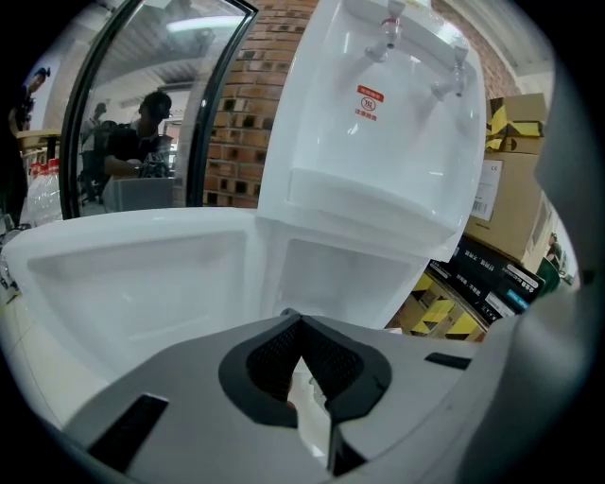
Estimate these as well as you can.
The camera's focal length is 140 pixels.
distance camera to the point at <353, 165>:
6 inches
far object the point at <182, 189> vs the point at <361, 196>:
The point at <182, 189>
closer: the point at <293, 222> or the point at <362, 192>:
The point at <362, 192>
